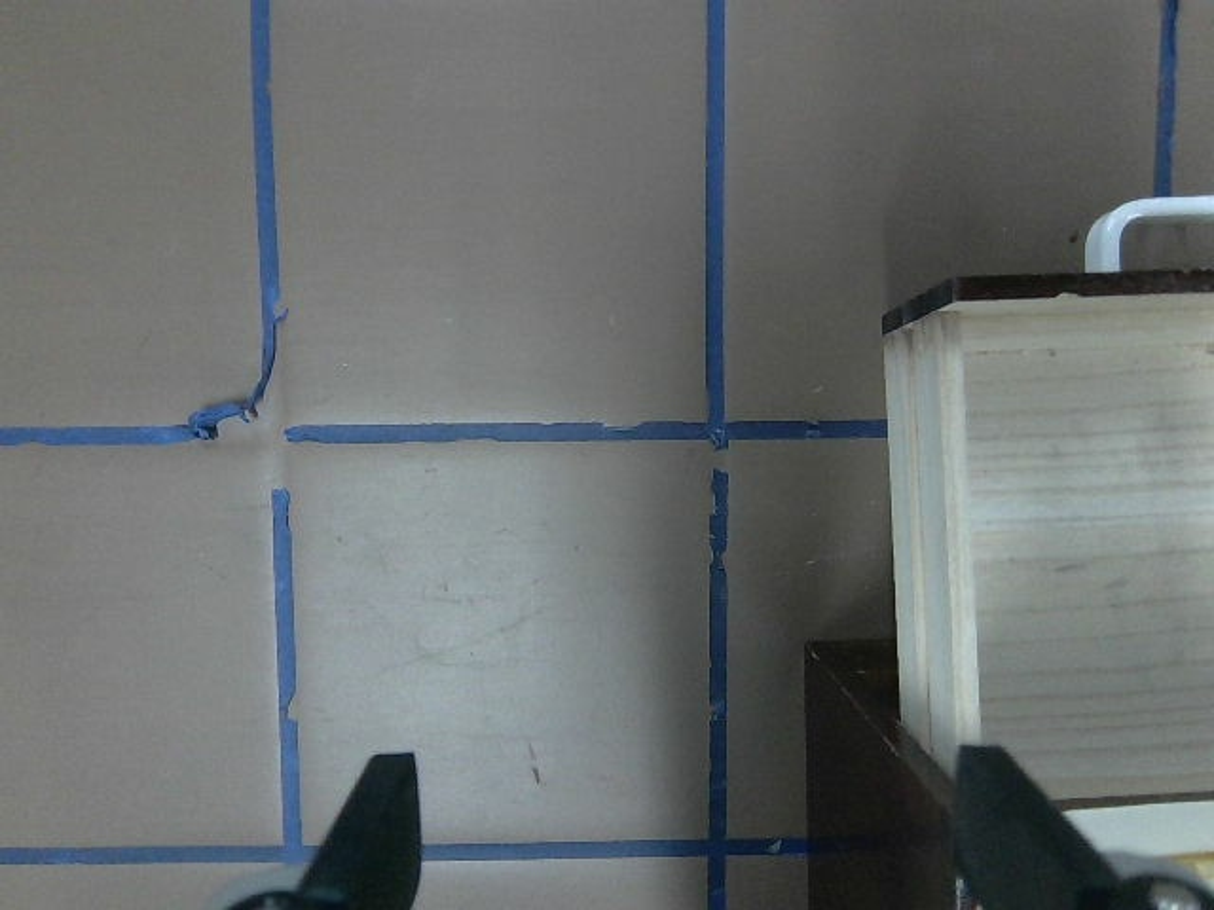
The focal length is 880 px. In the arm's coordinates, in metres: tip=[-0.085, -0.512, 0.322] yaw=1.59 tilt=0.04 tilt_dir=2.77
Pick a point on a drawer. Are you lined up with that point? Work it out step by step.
Drawer: pixel (1061, 552)
Where the gripper would land: (627, 520)
Error right in the image ≈ 0.183 m
Error up in the image ≈ -0.001 m
Image right, in the arm's axes = (cos(yaw), sin(yaw)) = (cos(1.59), sin(1.59)) = (-0.019, 1.000)
Image up, in the arm's axes = (-sin(yaw), cos(yaw)) = (-1.000, -0.019)
Move = error right × image right + error up × image up = 0.183 × (-0.019, 1.000) + (-0.001) × (-1.000, -0.019) = (-0.002, 0.183) m
New position = tip + move = (-0.085, -0.512) + (-0.002, 0.183) = (-0.087, -0.329) m
Distance to move = √((-0.002)² + 0.183²) = 0.183 m
Lined up (within 0.02 m)? 0.183 ≥ 0.02, so no
